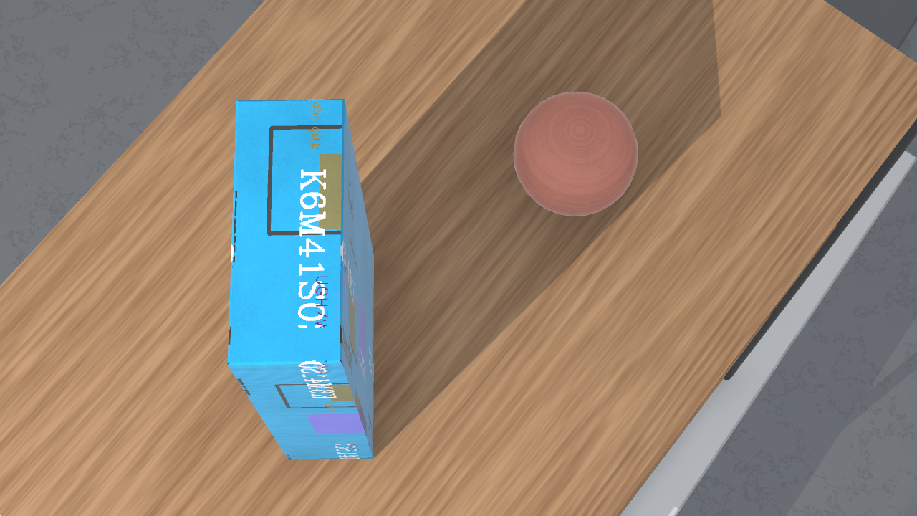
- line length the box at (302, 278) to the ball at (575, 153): 18.9 centimetres
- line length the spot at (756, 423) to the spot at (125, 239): 155.7 centimetres
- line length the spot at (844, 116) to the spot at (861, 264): 153.5 centimetres
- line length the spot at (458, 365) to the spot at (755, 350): 69.2 centimetres
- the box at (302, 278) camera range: 49.6 centimetres
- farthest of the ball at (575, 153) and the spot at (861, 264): the spot at (861, 264)
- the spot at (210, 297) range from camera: 68.3 centimetres
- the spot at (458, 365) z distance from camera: 67.3 centimetres
